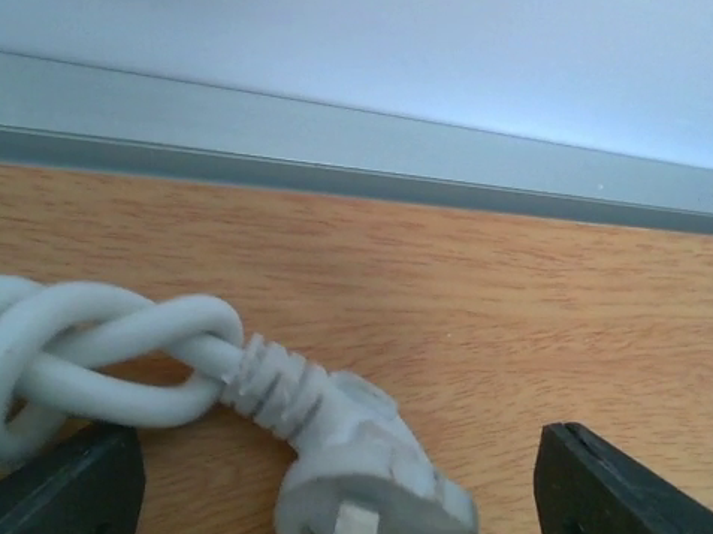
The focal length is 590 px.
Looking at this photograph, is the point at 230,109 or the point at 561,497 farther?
the point at 230,109

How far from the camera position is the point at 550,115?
191 mm

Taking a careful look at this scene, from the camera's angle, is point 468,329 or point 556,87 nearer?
point 468,329

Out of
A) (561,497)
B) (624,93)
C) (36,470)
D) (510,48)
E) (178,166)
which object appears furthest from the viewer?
(624,93)

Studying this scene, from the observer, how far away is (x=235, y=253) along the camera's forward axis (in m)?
0.122

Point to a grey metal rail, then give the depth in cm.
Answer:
(341,154), 15.6 cm

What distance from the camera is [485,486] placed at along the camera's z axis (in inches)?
4.99

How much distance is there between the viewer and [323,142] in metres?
0.155

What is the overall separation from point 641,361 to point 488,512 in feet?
0.214

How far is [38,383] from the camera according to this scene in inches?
3.07

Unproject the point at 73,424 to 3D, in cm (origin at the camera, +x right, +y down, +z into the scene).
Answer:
(-4.6, 2.6, 9.5)

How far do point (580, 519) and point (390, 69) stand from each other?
0.122 metres

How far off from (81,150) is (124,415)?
0.067 meters

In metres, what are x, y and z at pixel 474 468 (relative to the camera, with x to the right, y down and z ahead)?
(0.025, 0.043, 0.127)

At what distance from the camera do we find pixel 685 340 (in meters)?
0.169

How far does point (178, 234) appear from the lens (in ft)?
0.387

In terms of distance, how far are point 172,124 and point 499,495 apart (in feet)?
0.368

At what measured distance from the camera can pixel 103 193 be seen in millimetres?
114
